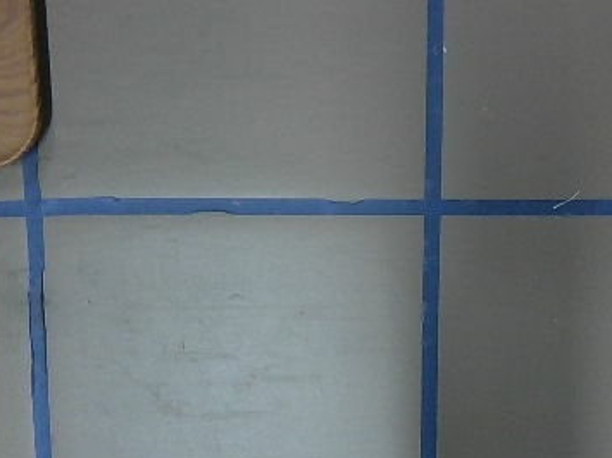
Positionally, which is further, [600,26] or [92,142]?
[92,142]

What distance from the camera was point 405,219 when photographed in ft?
1.573

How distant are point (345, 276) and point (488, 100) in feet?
0.443

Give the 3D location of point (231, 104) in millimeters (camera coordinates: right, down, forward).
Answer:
(-43, -74, 486)

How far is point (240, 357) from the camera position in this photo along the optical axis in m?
0.493

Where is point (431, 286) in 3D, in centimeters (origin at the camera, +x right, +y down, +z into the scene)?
(7.6, 3.5, 48.0)

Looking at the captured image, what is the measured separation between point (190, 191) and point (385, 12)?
15.7 cm

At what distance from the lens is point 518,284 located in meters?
0.475

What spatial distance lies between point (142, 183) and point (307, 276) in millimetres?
114

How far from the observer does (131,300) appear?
0.497 m

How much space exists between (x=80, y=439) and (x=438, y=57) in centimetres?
32.2

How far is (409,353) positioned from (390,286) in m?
0.043

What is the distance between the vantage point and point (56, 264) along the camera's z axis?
500 millimetres

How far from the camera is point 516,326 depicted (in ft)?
1.562

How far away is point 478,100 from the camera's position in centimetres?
47.2

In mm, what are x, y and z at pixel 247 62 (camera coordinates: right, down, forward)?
(-34, -98, 484)

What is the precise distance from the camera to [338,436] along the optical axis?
49.0 centimetres

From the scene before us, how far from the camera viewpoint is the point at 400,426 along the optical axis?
0.486 meters

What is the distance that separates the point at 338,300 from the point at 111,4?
0.220 m
